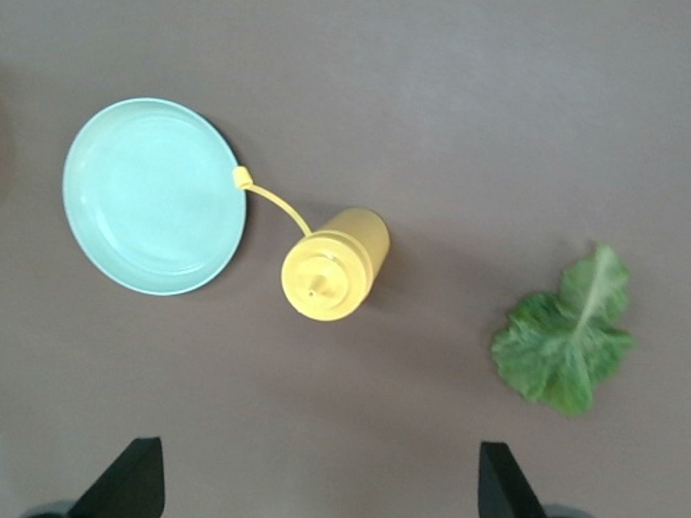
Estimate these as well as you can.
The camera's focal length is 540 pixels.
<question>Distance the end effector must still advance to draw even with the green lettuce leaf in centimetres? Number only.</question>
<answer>33.7</answer>
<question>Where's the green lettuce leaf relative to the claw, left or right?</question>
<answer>right</answer>
